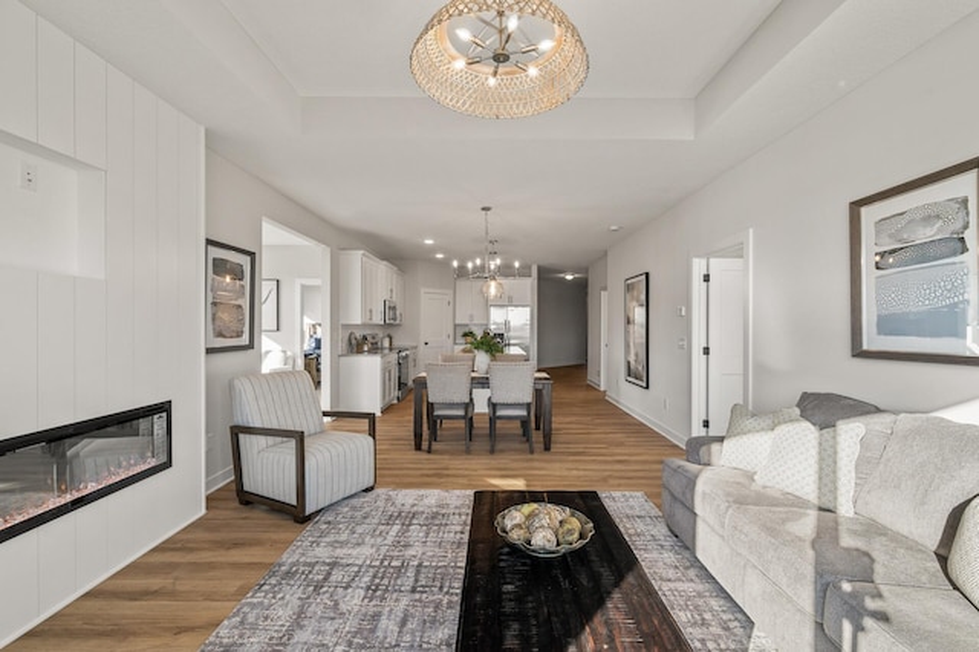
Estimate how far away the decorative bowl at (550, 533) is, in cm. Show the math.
Opposite edges: (495, 529), (594, 529)
Actual size ≈ 37.9 cm
Size in the image = 594 - 495 = 99 px
Focal length ≈ 480 px
Depth = focal length · actual size / size in the image = 480 · 37.9 / 99 = 183.8 cm
